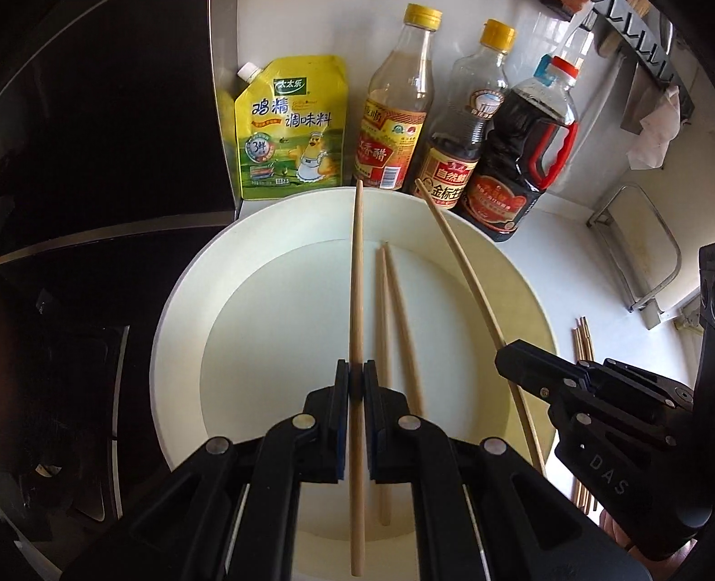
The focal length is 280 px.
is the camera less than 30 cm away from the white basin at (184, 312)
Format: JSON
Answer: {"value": true}
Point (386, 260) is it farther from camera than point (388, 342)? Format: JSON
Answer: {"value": true}
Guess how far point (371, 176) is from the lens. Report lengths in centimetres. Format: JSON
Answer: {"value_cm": 28.6}
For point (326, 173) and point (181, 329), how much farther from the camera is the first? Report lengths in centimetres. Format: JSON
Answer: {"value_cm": 14.8}
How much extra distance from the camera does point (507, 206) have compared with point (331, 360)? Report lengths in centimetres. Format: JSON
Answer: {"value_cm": 8.0}
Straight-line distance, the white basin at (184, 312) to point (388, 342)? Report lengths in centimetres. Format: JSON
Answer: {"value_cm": 15.6}
